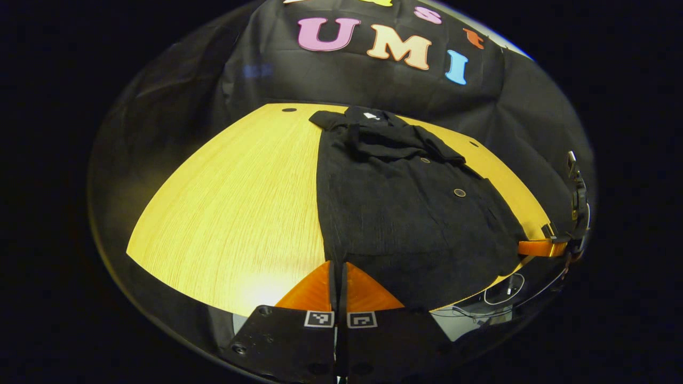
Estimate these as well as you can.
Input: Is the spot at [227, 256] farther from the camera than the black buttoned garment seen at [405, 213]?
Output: nope
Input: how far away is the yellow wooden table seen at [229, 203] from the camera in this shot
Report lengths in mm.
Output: approx. 175 millimetres
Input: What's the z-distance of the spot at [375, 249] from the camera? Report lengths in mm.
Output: approx. 162 millimetres
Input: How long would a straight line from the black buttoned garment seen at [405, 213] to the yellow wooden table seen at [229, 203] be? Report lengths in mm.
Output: approx. 222 millimetres
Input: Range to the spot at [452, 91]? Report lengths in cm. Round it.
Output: approx. 59 centimetres
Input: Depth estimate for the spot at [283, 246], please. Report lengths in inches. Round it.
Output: approx. 6 inches
